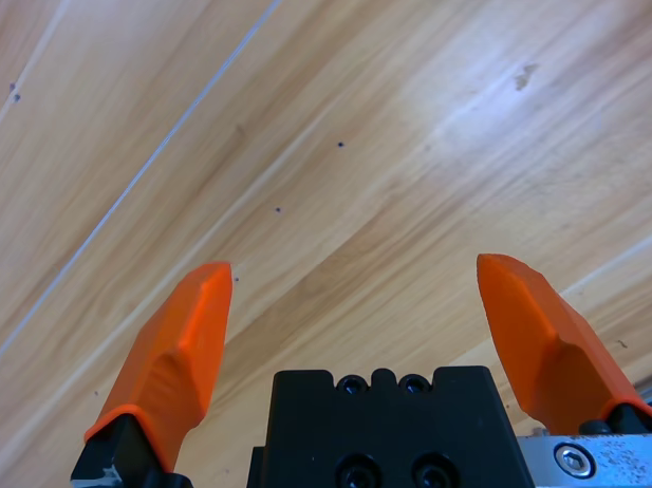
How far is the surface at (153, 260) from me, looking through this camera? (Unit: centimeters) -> 34.2
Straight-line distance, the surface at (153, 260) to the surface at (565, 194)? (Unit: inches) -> 12.4
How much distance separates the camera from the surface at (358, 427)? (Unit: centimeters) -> 6.9
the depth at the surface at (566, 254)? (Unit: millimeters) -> 298
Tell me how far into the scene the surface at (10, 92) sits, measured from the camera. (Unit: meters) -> 0.299
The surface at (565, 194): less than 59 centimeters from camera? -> yes
